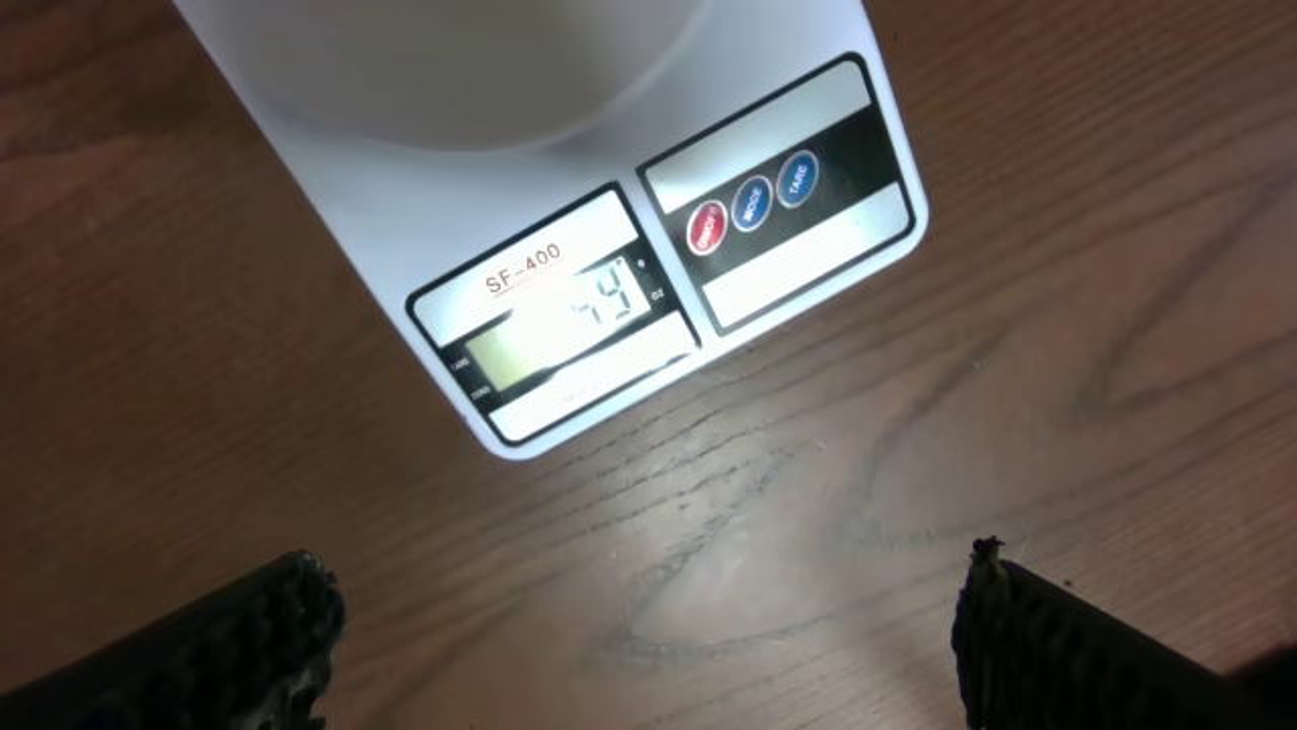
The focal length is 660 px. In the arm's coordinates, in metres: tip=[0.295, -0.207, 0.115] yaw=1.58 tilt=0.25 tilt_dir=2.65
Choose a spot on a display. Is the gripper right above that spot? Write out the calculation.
Display: at (574, 315)
Where the gripper would land: (606, 392)
Offset right in the picture: about -0.010 m
Offset up in the picture: about 0.024 m
Picture right, in the arm's axes = (cos(yaw), sin(yaw)) = (cos(1.58), sin(1.58)) = (-0.009, 1.000)
Picture up, in the arm's axes = (-sin(yaw), cos(yaw)) = (-1.000, -0.009)
Move = offset right * picture right + offset up * picture up = -0.010 * (-0.009, 1.000) + 0.024 * (-1.000, -0.009) = (-0.024, -0.010) m
Target = tip + move = (0.295, -0.207) + (-0.024, -0.010) = (0.271, -0.217) m
Distance to move = sqrt((-0.024)^2 + (-0.010)^2) = 0.026 m
Lined up (within 0.02 m)? 0.026 >= 0.02, so no
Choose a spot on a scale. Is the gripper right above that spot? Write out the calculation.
Scale: at (578, 260)
Where the gripper would land: (606, 392)
Offset right in the picture: about -0.009 m
Offset up in the picture: about 0.040 m
Picture right, in the arm's axes = (cos(yaw), sin(yaw)) = (cos(1.58), sin(1.58)) = (-0.009, 1.000)
Picture up, in the arm's axes = (-sin(yaw), cos(yaw)) = (-1.000, -0.009)
Move = offset right * picture right + offset up * picture up = -0.009 * (-0.009, 1.000) + 0.040 * (-1.000, -0.009) = (-0.040, -0.009) m
Target = tip + move = (0.295, -0.207) + (-0.040, -0.009) = (0.255, -0.216) m
Distance to move = sqrt((-0.040)^2 + (-0.009)^2) = 0.041 m
Lined up (within 0.02 m)? 0.041 >= 0.02, so no
